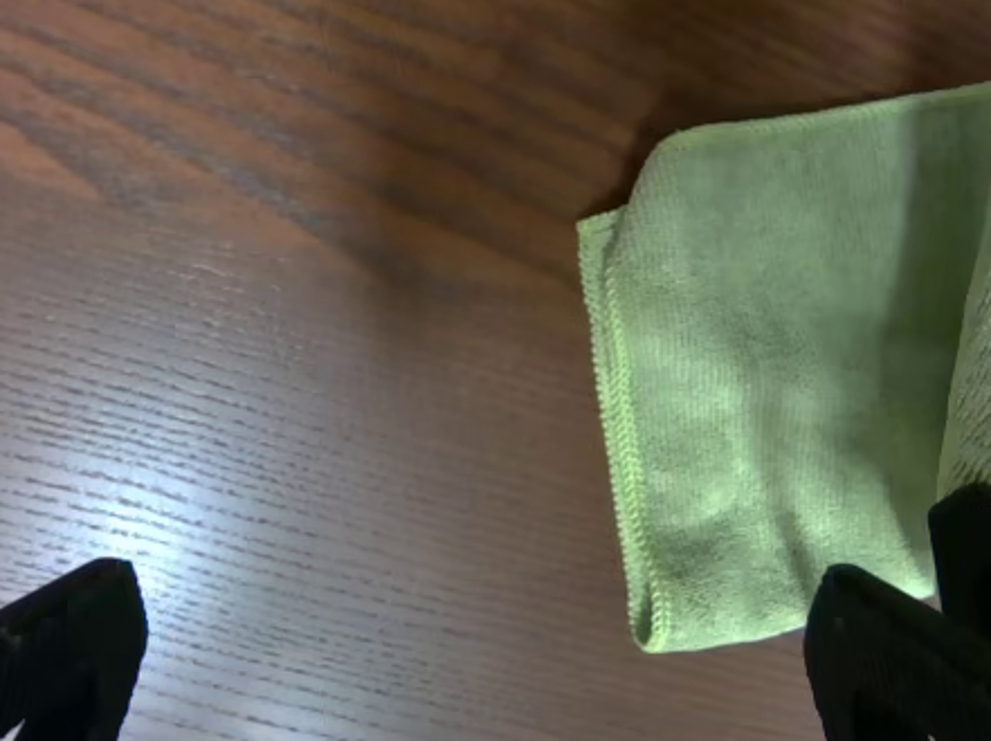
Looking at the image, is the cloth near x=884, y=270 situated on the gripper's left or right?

right

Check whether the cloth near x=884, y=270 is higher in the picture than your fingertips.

yes

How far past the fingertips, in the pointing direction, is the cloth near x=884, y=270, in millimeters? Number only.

134

